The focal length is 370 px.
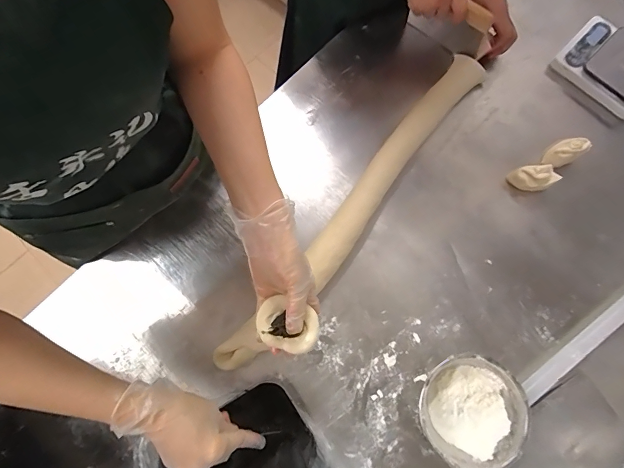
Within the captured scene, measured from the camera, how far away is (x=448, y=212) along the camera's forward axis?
63.1 centimetres

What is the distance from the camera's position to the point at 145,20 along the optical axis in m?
0.27

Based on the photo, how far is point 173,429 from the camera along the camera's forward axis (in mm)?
375

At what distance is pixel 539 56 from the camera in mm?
689

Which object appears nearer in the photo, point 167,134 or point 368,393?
point 167,134

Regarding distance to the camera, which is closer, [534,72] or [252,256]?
[252,256]

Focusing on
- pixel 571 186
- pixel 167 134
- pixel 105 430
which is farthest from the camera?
pixel 571 186

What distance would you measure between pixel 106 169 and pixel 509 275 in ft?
1.96

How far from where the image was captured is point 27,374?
339mm

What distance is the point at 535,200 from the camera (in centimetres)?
65.3

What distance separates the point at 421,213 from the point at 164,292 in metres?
0.60

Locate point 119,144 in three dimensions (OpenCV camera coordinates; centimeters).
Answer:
(-18.5, -8.6, 35.1)

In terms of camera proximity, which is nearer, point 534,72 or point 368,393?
point 368,393

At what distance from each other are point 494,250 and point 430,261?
0.11 meters

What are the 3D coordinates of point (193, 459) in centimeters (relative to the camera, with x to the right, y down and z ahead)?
(-12.6, 24.1, 39.0)

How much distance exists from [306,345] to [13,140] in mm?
333

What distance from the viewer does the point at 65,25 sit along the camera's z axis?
0.23 m

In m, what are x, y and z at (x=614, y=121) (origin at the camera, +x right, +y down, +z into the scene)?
(0.560, -0.208, 0.679)

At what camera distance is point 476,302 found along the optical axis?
586 millimetres

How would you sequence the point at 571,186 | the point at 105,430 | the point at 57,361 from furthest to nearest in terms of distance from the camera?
the point at 571,186 → the point at 105,430 → the point at 57,361

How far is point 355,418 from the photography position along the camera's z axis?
0.54 m

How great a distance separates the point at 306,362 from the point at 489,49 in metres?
0.63

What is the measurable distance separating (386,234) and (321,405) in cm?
28.6
